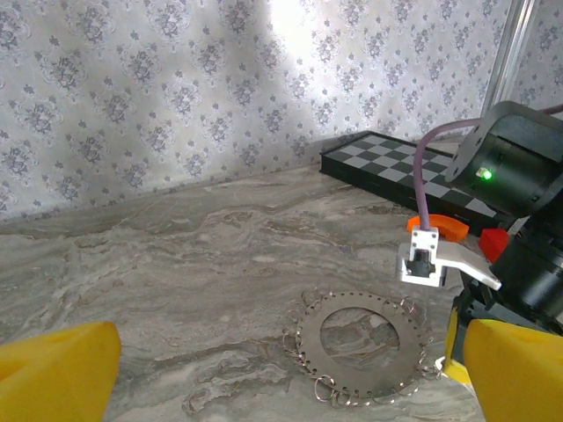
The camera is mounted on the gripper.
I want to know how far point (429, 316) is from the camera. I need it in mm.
around 403 millimetres

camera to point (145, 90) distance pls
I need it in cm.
around 60.2 centimetres

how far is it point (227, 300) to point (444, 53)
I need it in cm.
around 73.9 centimetres

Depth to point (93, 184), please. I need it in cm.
around 64.3 centimetres

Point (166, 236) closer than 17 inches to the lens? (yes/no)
no

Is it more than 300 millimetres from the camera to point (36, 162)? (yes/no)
yes

